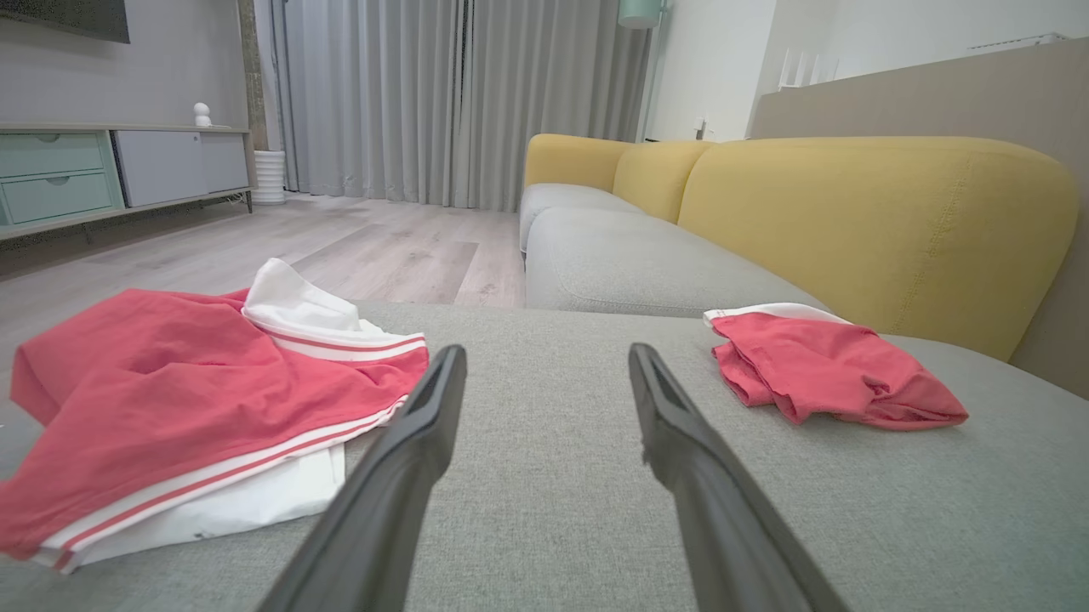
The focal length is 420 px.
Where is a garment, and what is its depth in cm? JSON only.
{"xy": [811, 364], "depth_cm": 33.6}
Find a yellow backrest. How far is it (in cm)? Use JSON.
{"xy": [913, 226], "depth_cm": 69.5}
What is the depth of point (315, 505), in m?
0.21
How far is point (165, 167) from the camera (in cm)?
185.6
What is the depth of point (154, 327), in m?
0.25
